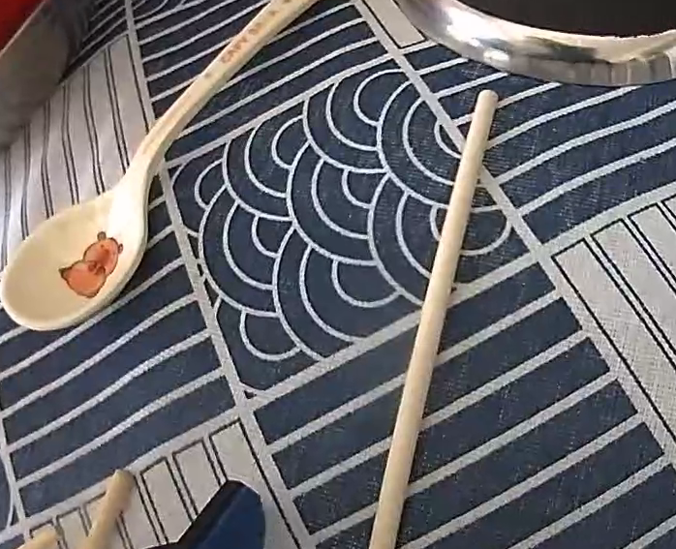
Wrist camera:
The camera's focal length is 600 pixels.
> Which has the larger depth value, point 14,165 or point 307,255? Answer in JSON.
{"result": "point 14,165"}
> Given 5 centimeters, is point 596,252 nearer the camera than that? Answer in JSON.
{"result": false}
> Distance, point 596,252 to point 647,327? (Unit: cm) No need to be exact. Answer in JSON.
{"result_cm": 2}
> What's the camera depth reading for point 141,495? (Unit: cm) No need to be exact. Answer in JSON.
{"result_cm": 13}
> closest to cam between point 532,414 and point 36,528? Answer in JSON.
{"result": "point 532,414"}
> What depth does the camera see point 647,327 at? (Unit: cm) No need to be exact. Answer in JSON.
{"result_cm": 11}
